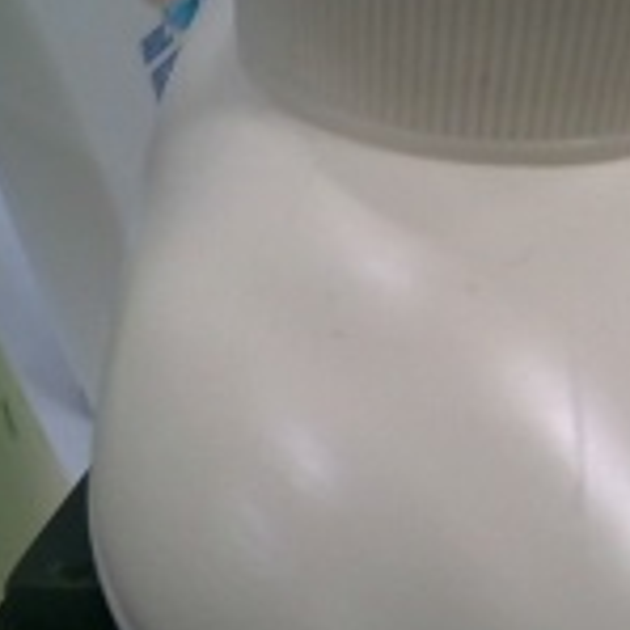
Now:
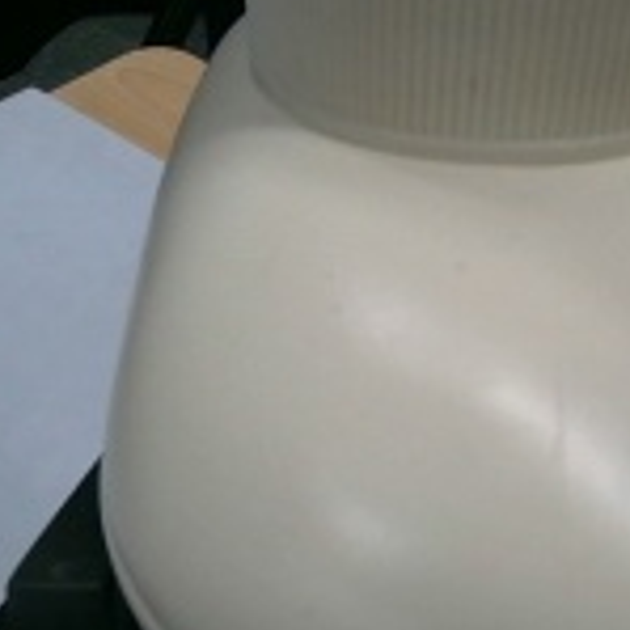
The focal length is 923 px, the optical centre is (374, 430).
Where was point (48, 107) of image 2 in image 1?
out of view
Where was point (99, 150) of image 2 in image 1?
out of view
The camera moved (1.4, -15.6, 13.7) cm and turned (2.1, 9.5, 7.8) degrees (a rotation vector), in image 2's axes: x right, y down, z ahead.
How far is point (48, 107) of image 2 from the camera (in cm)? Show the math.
Same point in image 1: out of view, so can't triangulate
Depth: about 41.3 cm
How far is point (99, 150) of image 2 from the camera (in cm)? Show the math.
Same point in image 1: out of view, so can't triangulate
Depth: about 39.6 cm
